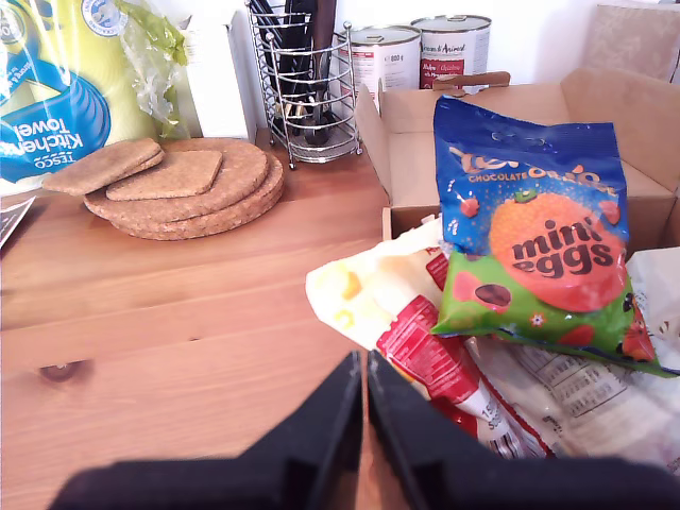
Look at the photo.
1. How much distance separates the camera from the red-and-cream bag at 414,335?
Approx. 20.7 cm.
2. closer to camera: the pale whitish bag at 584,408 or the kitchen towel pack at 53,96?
The pale whitish bag.
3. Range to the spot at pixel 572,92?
Approx. 48.6 cm.
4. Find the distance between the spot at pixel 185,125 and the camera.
Approx. 58.1 cm.
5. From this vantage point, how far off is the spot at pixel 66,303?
Approx. 38.0 cm.
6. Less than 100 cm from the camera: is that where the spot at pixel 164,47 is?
Yes.
